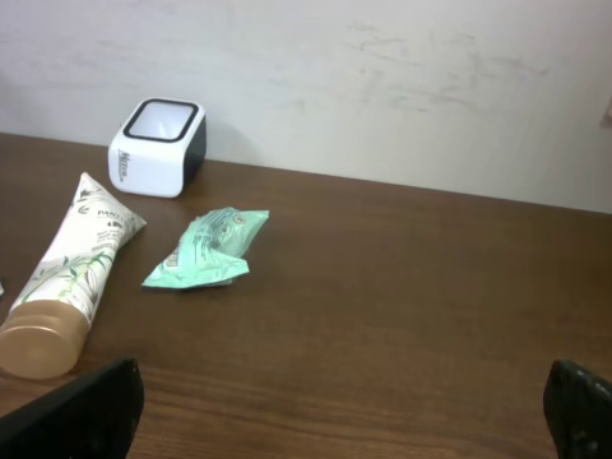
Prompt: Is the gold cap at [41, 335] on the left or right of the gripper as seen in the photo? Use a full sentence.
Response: To grasp the gold cap at [41, 335], the jaws have to slide left.

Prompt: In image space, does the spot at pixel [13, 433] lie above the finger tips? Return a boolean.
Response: False.

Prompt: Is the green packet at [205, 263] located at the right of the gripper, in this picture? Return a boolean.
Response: false

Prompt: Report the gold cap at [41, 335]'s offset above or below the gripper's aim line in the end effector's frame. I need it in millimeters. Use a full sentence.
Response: For the arm to point straight at the gold cap at [41, 335], its up/down shift in the end effector's frame is 102 millimeters down.

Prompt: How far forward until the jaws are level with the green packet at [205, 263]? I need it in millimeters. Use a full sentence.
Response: Looking down the gripper's axis, the fingertips are behind the green packet at [205, 263] by 233 millimeters.

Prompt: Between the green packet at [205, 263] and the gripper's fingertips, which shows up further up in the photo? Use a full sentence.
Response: In the photo, the green packet at [205, 263] appears further up.

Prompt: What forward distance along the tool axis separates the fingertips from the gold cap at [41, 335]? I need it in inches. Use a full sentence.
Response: The gripper's remaining advance to be level with the gold cap at [41, 335] is 5.4 inches.

